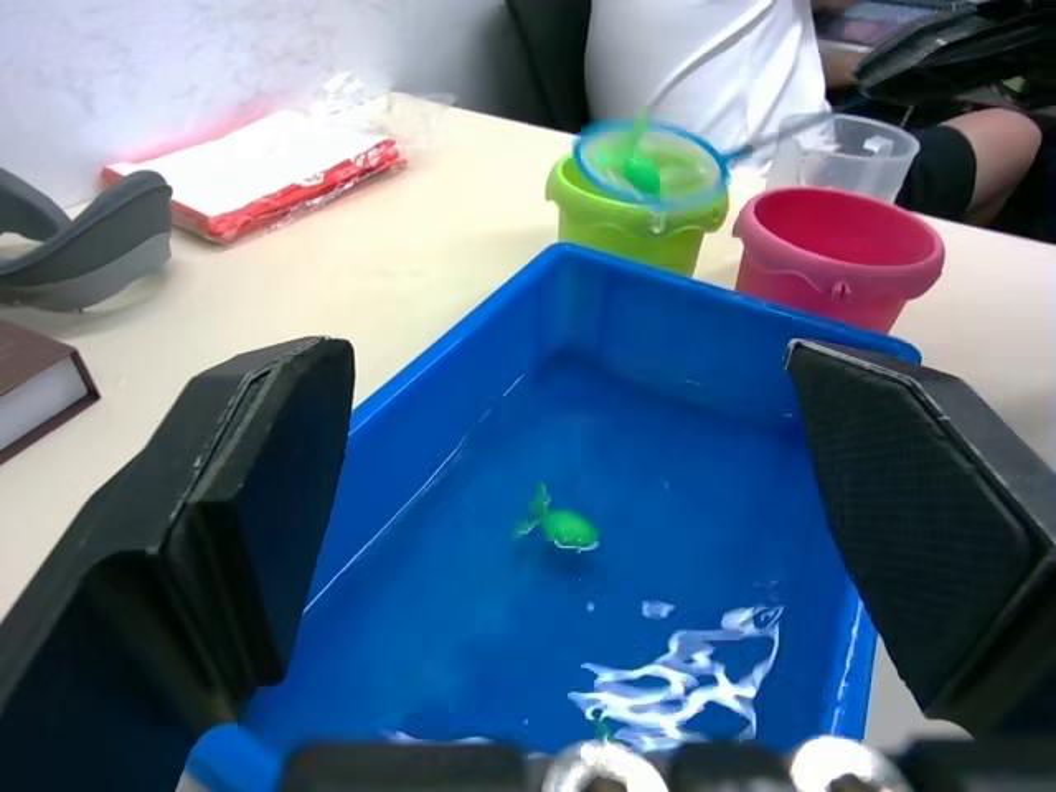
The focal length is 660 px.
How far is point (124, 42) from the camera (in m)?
0.569
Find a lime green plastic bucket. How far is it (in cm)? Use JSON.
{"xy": [596, 221], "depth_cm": 37.6}
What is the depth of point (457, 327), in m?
0.292
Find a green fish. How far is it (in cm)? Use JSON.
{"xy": [566, 528], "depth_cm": 28.5}
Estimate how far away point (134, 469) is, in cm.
6.1
